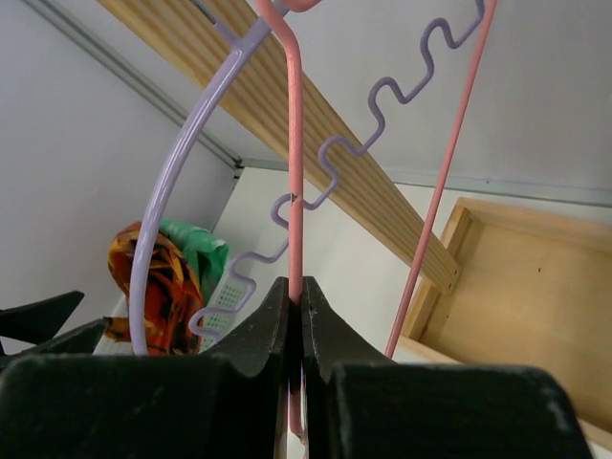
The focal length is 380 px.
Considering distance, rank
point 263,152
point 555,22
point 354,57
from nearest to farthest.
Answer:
point 555,22
point 354,57
point 263,152

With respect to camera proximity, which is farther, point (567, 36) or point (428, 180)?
point (428, 180)

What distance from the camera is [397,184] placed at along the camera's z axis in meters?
0.69

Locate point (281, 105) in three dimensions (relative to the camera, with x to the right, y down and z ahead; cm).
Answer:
(-1.4, -7.3, 21.4)

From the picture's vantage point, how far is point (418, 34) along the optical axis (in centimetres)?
40.2

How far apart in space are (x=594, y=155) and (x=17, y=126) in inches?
34.62

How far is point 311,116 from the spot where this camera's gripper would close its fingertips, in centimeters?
12.7

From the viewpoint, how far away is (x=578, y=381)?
434 mm

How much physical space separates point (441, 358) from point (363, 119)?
36.8 cm

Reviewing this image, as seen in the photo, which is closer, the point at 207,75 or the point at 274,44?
the point at 207,75

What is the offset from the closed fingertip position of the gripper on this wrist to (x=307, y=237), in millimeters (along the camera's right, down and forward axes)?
(7, -11, 592)

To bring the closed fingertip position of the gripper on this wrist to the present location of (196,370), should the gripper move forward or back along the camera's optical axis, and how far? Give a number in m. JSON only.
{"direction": "back", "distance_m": 0.116}

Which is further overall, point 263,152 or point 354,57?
point 263,152

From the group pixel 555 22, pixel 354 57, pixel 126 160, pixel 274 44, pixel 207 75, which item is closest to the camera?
pixel 207 75

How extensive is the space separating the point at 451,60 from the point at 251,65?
1.020 feet

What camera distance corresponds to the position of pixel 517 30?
1.150 ft

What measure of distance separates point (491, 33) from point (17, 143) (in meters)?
0.74

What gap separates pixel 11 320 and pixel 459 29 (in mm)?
583

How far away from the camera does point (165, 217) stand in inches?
35.26

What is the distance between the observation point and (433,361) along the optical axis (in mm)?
480

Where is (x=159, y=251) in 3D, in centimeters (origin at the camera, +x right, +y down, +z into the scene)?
(-24.4, 3.2, 62.1)

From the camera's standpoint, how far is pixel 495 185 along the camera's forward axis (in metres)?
0.60

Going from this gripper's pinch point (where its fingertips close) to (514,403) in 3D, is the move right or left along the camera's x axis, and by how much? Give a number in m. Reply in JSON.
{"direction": "right", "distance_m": 0.022}

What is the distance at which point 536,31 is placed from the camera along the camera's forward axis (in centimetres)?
34.4

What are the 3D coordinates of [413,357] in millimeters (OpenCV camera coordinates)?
(157, 182, 545)

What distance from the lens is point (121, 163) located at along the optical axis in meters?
0.78

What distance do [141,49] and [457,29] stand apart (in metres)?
0.55
